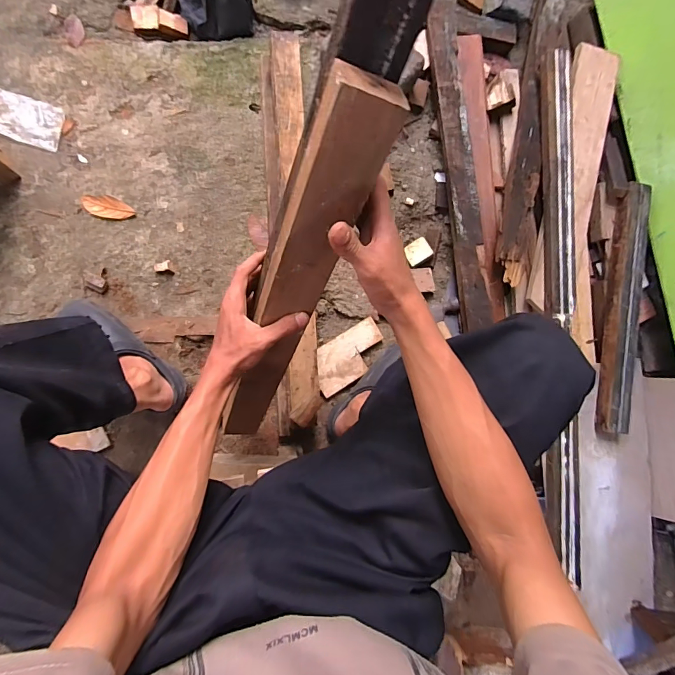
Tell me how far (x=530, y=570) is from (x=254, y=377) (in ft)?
1.263

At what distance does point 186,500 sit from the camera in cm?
42.4

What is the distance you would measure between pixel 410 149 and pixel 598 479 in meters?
0.879

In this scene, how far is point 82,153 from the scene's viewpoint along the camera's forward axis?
0.815 m

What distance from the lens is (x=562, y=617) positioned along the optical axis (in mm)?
304

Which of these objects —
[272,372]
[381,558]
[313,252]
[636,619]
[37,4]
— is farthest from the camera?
[636,619]

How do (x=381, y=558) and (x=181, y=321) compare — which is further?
(x=181, y=321)

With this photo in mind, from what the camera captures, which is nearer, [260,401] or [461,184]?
[260,401]

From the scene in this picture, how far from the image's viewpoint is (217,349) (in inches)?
18.64

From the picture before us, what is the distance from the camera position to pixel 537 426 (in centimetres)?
42.7

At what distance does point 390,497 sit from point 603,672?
224mm

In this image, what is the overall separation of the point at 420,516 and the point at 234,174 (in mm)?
762

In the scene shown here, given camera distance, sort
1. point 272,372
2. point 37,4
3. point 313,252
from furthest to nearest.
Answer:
point 37,4, point 272,372, point 313,252

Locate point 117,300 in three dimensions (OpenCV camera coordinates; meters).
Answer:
(-0.452, -0.077, 0.819)

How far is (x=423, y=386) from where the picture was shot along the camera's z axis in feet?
1.323

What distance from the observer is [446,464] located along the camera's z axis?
39.7 centimetres

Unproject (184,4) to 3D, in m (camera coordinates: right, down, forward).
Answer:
(-0.338, -0.739, 0.869)

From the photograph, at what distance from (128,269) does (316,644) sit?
0.761m

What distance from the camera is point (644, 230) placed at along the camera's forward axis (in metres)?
0.883

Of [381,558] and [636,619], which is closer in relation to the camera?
[381,558]

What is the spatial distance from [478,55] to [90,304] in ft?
3.266

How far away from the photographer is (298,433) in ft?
2.909

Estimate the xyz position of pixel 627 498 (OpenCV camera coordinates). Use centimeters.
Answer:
(71.5, 39.7, 99.7)
